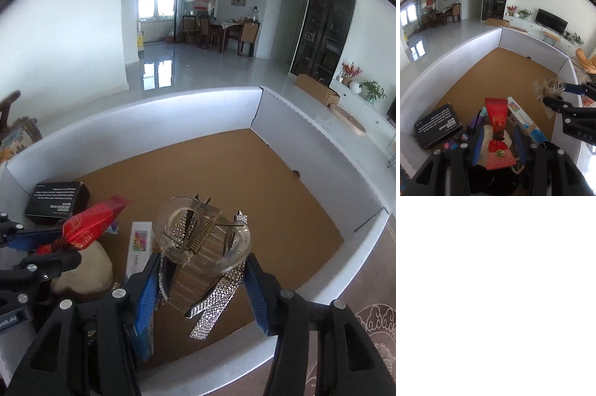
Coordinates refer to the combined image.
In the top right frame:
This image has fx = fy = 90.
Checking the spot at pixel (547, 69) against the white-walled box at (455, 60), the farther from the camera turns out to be the spot at pixel (547, 69).
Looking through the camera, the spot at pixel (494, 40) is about 12.3 inches away.
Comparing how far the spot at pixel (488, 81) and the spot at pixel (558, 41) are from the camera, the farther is the spot at pixel (558, 41).
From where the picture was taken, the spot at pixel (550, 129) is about 8.1 inches away.
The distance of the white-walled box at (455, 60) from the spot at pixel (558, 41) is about 110.0 inches.
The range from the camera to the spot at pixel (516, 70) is 11.8 inches.
